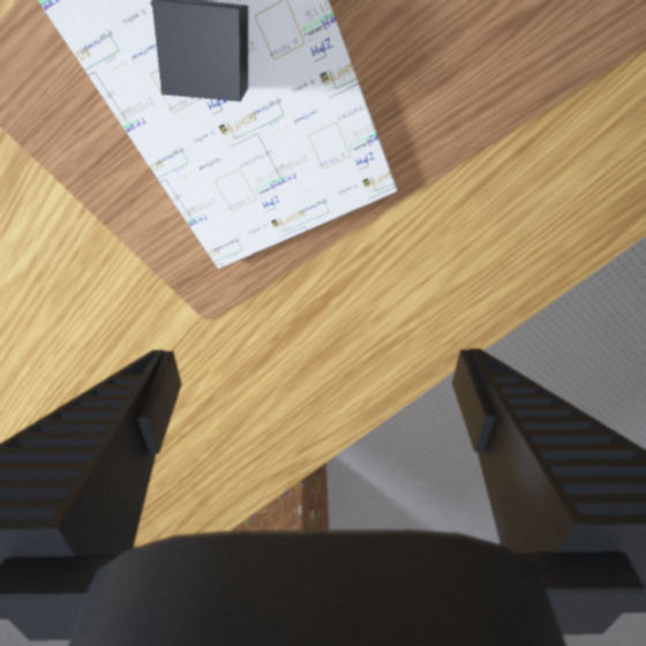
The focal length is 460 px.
<question>Distance from the jaw tips to the block along the approach axis (inches)?</question>
<answer>8.6 inches</answer>
<question>Align with the book: left or right?</question>
<answer>left</answer>
<question>What is the projected distance from the fingertips to the book along the approach direction (inches)?</question>
<answer>10.4 inches</answer>
<question>What forward distance along the approach axis separates the fingertips from the spot at (490, 286) (inches)?</question>
<answer>11.1 inches</answer>
<question>Is 7 inches more than the distance from the fingertips to the spot at (353, 124)? True or false?</question>
<answer>false</answer>
